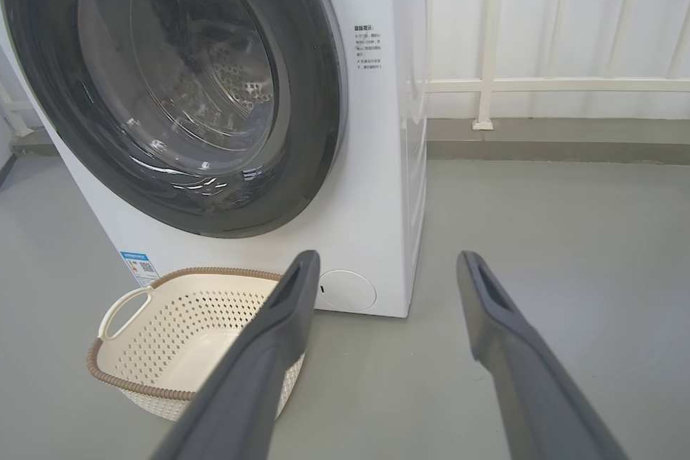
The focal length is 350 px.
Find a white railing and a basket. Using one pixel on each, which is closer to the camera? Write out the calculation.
White railing: at (488, 83), depth ≈ 104.7 cm
Basket: at (155, 359), depth ≈ 55.6 cm
Compare the depths: 55.6 < 104.7
Answer: basket
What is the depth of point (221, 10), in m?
0.394
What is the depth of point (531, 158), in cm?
112.7
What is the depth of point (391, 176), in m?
0.452
